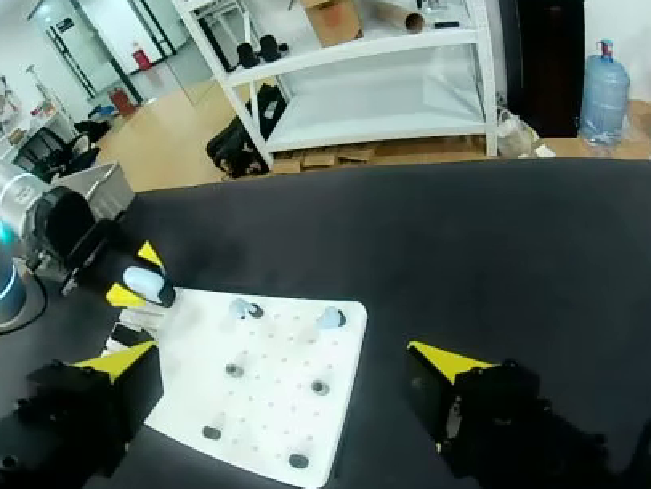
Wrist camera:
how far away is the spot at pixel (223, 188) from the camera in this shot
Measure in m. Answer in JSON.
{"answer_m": 0.471}
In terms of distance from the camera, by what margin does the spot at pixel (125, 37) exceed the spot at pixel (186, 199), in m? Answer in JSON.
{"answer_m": 2.552}
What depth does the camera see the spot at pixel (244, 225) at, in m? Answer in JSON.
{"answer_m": 0.405}
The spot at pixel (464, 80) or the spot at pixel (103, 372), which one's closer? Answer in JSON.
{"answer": "spot at pixel (103, 372)"}
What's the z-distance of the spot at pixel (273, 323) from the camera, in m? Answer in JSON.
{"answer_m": 0.301}
